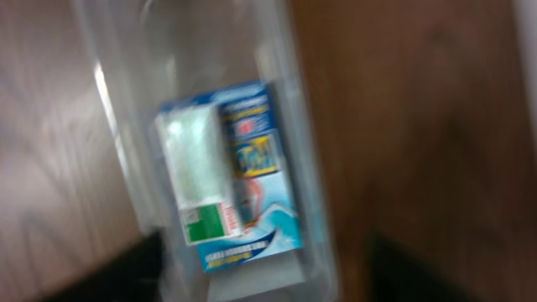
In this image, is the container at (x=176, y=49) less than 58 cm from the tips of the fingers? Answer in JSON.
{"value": true}

